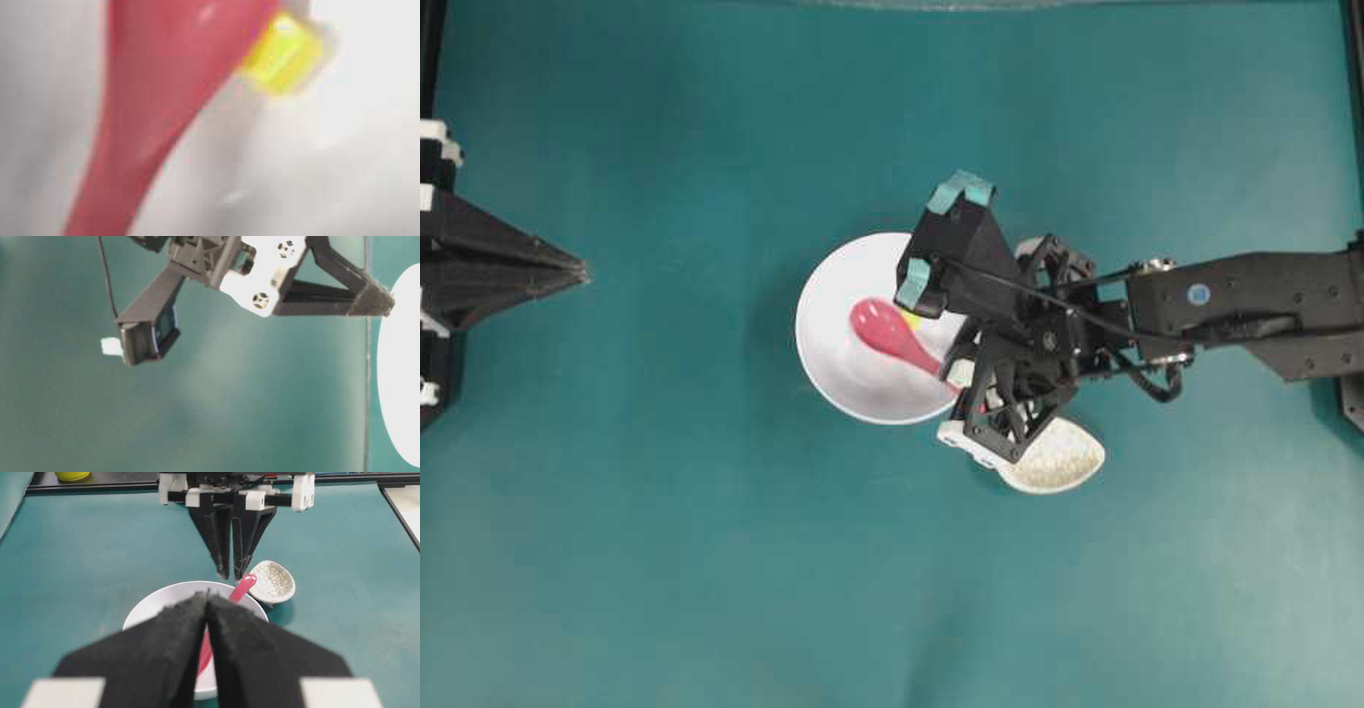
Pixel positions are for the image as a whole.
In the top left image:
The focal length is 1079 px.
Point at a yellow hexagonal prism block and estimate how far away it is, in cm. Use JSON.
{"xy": [284, 53], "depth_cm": 23.9}
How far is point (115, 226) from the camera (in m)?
0.240
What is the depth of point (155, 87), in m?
0.243
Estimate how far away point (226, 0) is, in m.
0.241
